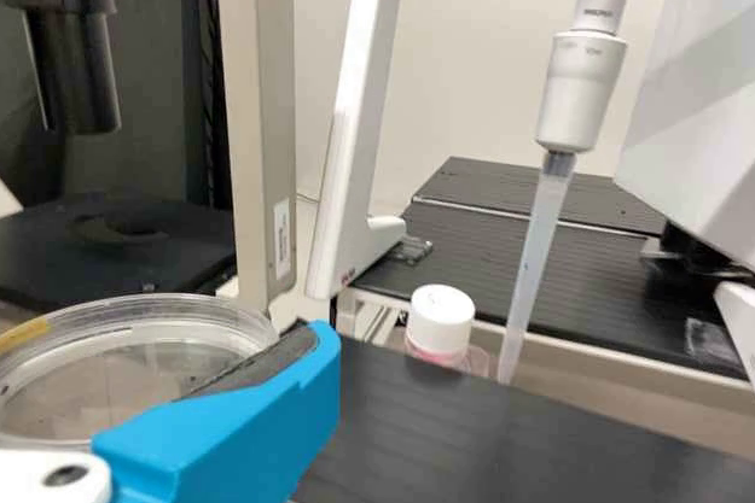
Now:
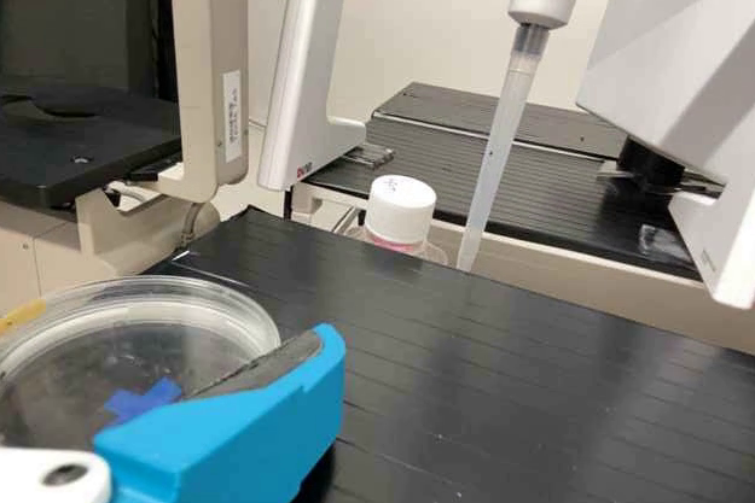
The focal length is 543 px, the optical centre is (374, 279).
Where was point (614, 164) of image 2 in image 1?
[657, 242]
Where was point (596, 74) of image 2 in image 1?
[632, 156]
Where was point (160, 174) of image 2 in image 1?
[217, 291]
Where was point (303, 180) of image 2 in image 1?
[348, 285]
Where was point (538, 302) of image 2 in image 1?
[579, 418]
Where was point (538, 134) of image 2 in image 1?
[577, 210]
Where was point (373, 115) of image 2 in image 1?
[413, 199]
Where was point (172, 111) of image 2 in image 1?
[227, 221]
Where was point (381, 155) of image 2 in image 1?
[420, 249]
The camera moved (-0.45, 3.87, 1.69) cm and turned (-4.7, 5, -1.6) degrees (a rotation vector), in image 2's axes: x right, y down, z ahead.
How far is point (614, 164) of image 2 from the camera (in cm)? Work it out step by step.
Same point in image 1: (657, 242)
Lens distortion: small
With the camera's turn undone = (657, 242) rotated by (4.7, -5, 1.6) degrees = (603, 206)
Shift in y = 206 − 164 = 42 px
Pixels from centre = 206 − 279 = -73 px
Depth = (focal length × move down − pixels from centre × move ahead) ÷ shift = (543 × 3.87 − (-73) × 1.69) ÷ 42 = (2101.41 − (-123.37)) ÷ 42 = 2224.78 ÷ 42 = 53.0 cm
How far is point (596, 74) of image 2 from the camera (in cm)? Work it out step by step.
Same point in image 1: (632, 156)
Lens distortion: small
With the camera's turn undone = (632, 156) rotated by (4.7, -5, 1.6) degrees = (585, 120)
Shift in y = 120 − 74 = 46 px
Pixels from centre = 120 − 279 = -159 px
Depth = (focal length × move down − pixels from centre × move ahead) ÷ shift = (543 × 3.87 − (-159) × 1.69) ÷ 46 = (2101.41 − (-268.71)) ÷ 46 = 2370.12 ÷ 46 = 51.5 cm
